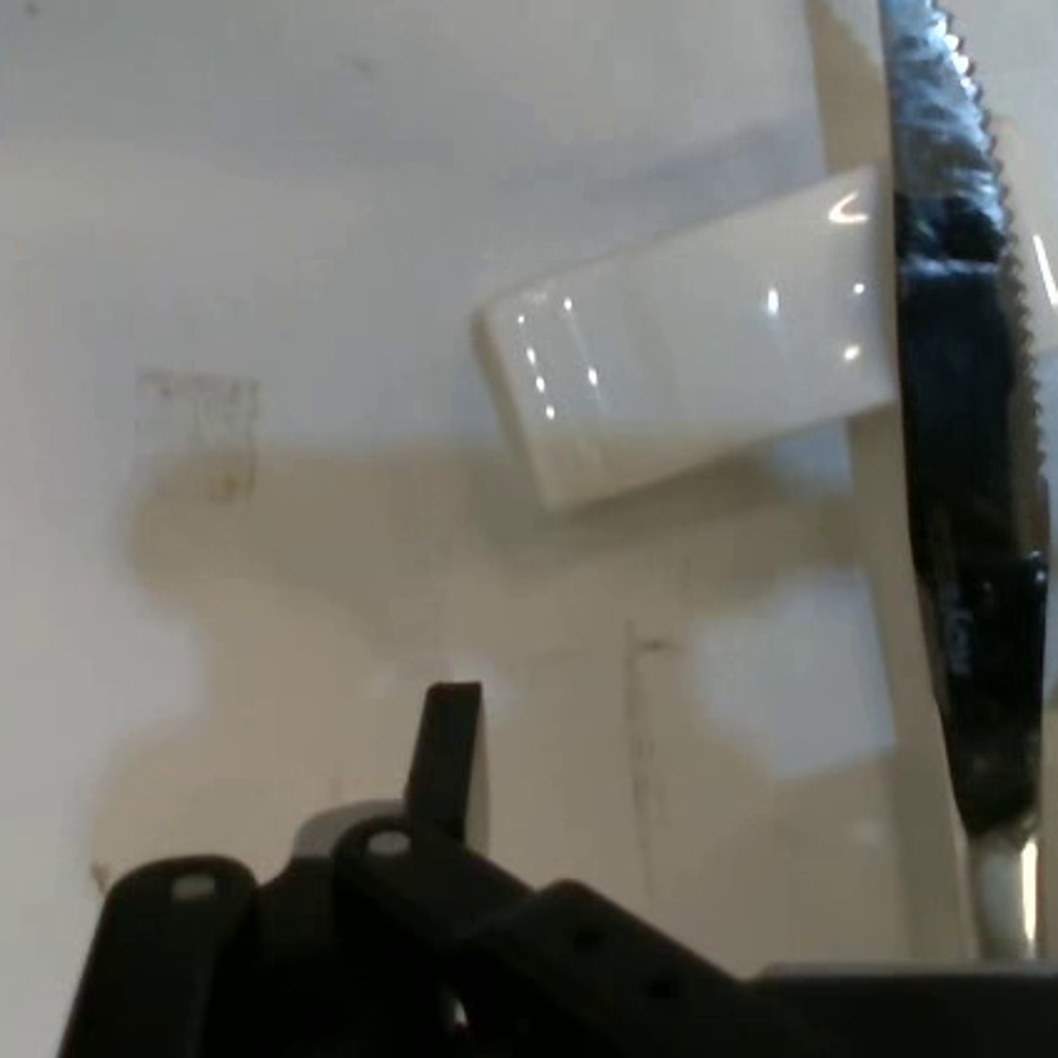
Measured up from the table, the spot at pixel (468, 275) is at 0 cm.
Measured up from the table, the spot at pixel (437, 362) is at 0 cm.
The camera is 22 cm above the table.
